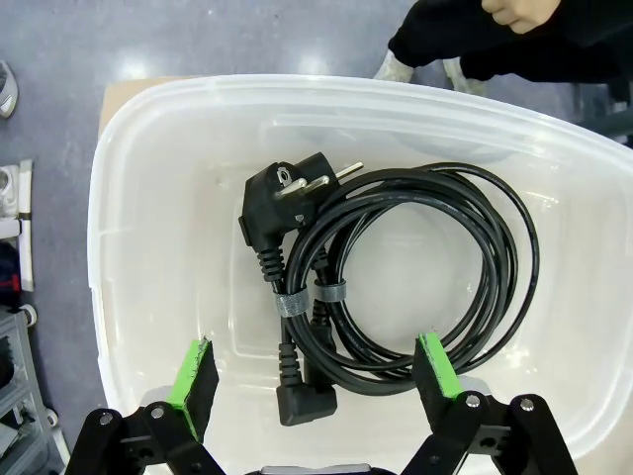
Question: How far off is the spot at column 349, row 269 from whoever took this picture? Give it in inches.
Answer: 9.8 in

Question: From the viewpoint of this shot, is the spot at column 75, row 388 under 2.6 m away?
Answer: yep

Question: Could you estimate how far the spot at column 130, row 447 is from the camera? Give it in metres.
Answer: 0.083 m

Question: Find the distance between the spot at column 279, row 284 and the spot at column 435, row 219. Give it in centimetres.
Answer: 12.3 cm

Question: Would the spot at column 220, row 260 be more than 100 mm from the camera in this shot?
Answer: yep

